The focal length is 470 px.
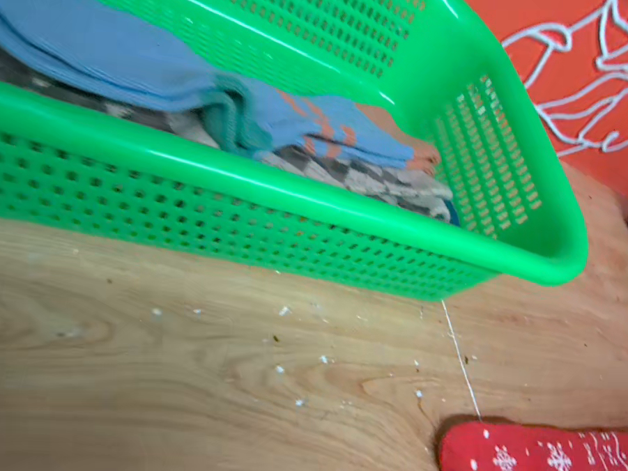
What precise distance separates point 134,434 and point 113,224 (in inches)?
3.17

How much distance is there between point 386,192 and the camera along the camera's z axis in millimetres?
283

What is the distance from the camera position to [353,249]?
227 millimetres

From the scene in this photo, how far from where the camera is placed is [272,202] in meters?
0.164

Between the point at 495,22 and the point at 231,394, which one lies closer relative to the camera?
the point at 231,394

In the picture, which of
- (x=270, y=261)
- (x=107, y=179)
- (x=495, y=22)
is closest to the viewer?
(x=107, y=179)

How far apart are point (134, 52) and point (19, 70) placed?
4.7 cm

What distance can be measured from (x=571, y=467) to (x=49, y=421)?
0.293 meters

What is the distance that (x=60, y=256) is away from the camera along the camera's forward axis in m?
0.218

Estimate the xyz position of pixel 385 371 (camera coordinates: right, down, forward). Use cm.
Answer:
(4.3, 7.4, 26.6)

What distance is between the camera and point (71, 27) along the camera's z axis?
216 millimetres

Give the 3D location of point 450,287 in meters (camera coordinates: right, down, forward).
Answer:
(0.086, 0.030, 0.280)

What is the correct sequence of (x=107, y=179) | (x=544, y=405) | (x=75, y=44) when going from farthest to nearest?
(x=544, y=405) > (x=75, y=44) > (x=107, y=179)

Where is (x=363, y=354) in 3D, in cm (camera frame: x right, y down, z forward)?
(3.0, 6.4, 26.4)

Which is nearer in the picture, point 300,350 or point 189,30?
point 300,350

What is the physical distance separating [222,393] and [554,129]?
1.823 feet

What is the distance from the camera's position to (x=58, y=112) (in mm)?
135

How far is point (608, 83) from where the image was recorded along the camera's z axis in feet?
1.779

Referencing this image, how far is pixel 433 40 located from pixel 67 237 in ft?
1.002

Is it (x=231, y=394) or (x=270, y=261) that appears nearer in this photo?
(x=231, y=394)

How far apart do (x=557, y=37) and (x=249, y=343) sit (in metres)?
0.474

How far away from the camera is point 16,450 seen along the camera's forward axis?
0.565ft

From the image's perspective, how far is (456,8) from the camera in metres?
0.373
